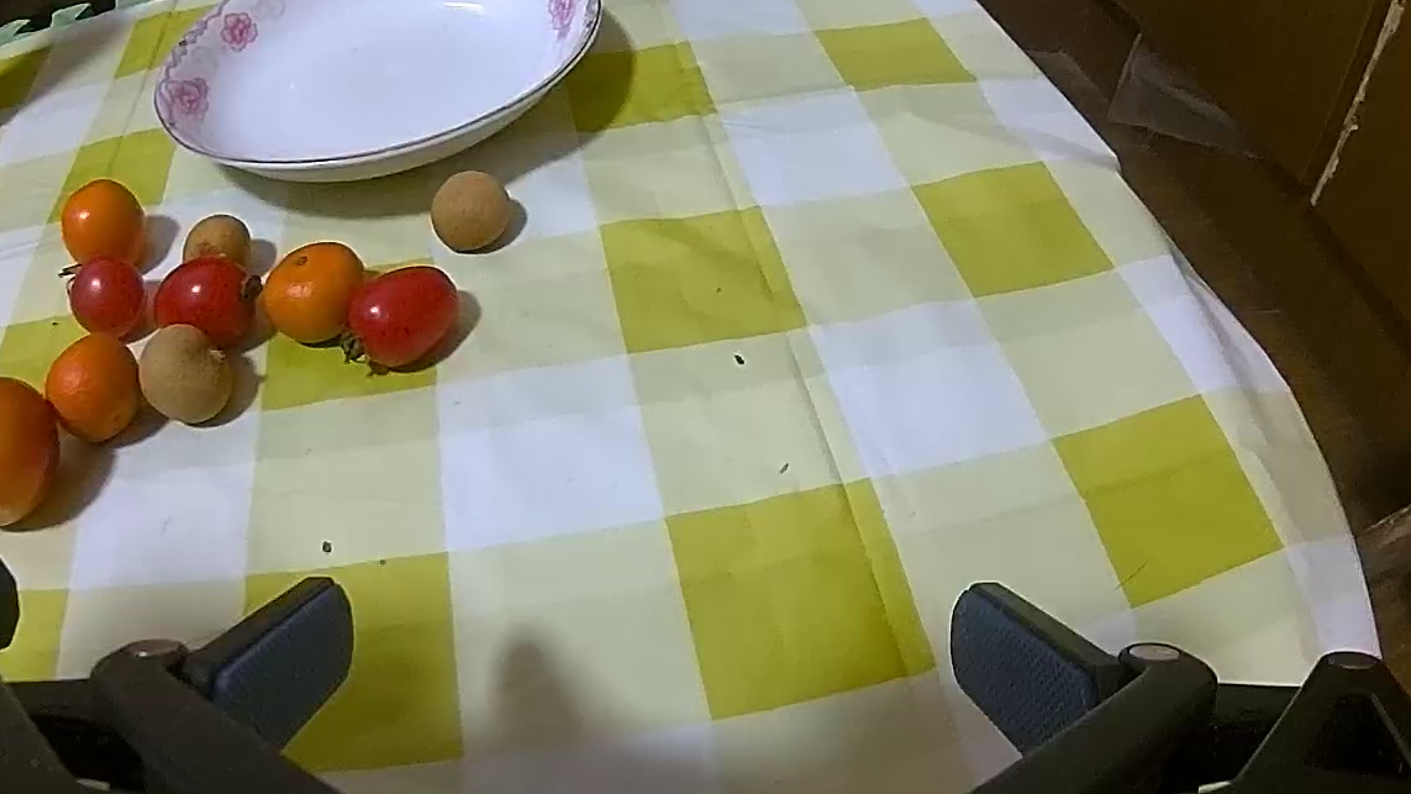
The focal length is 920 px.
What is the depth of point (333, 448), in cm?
24.7
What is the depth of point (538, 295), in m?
0.284
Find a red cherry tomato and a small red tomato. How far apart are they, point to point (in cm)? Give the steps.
Red cherry tomato: at (104, 295), depth ≈ 26.0 cm
Small red tomato: at (399, 313), depth ≈ 25.4 cm
Gap across the image ≈ 10.7 cm
Depth gap = 26.0 - 25.4 = 0.6 cm
Straight-line distance = √(gap across the image² + depth gap²) = √(10.7² + 0.6²) = 10.7 cm
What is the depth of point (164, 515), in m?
0.230
